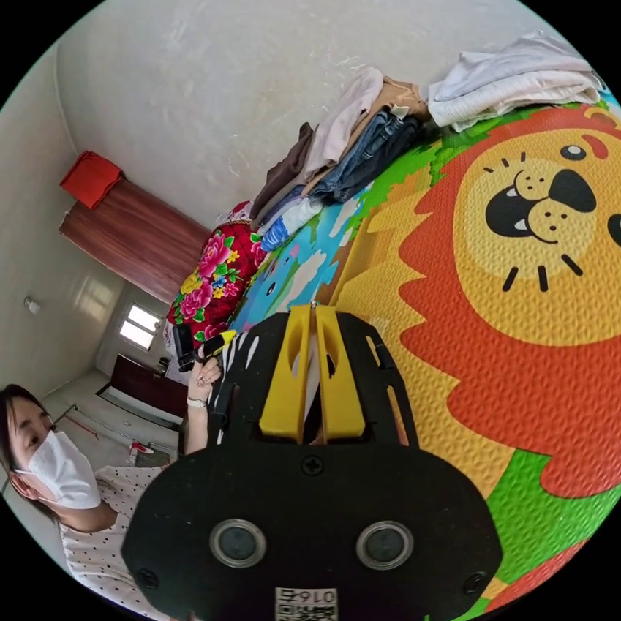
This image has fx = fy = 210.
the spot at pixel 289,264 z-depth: 647 mm
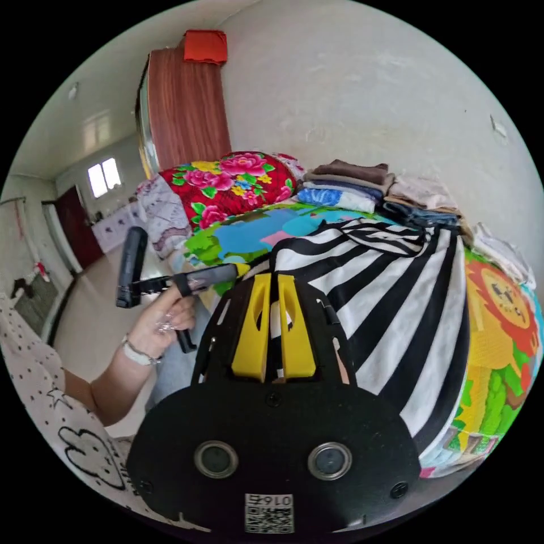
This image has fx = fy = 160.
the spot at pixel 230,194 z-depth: 705 mm
